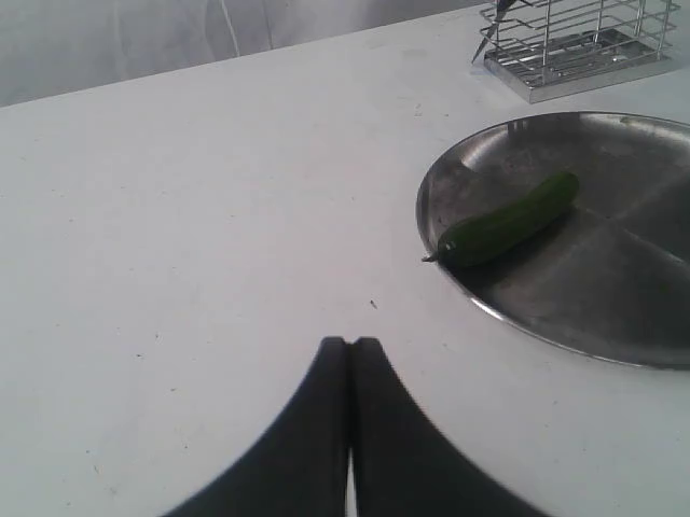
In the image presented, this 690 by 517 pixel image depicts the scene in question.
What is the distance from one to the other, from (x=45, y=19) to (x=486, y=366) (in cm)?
68.7

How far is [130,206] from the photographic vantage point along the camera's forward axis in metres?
0.43

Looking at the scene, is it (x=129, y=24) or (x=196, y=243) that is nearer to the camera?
(x=196, y=243)

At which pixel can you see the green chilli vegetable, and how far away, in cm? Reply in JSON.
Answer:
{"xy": [507, 222], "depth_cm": 32.9}

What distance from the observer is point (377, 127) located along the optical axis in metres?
0.50

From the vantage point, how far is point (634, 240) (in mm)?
338

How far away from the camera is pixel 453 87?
55.1 centimetres

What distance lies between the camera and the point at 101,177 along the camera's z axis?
0.47 metres

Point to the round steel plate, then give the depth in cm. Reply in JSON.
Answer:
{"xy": [605, 290], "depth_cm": 30.8}

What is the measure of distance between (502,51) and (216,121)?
32.4cm

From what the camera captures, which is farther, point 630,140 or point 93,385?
point 630,140

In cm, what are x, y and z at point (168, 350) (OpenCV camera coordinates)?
(-9.8, 6.5, 29.9)

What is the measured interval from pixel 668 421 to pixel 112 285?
12.57 inches

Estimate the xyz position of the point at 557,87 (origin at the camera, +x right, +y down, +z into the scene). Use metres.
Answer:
(0.209, -0.143, 0.519)

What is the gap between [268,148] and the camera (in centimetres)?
48.4

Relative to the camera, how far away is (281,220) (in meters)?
0.39

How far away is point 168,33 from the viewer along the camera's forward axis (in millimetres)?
710

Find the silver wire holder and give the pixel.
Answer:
[578, 43]

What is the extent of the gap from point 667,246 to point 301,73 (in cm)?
43.7

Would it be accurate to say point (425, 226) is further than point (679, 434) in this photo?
Yes
